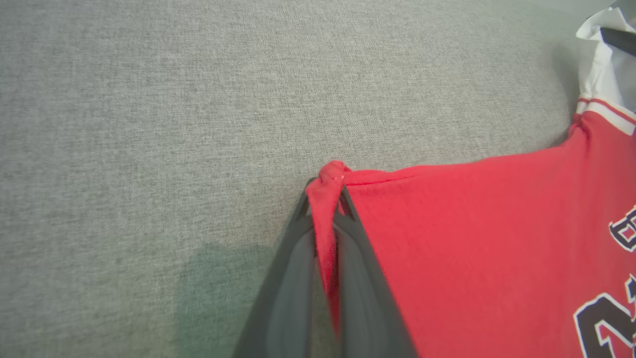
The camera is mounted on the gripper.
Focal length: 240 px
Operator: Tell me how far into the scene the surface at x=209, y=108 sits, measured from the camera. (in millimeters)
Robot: 117mm.
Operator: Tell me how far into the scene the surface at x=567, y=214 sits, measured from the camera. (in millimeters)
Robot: 151mm.
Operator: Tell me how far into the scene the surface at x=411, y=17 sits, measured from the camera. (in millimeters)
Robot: 182mm.
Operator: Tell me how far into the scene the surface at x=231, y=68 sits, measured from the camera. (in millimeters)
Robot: 128mm.
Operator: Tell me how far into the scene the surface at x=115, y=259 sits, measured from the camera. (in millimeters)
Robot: 89mm.
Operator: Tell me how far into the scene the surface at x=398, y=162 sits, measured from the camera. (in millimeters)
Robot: 135mm.
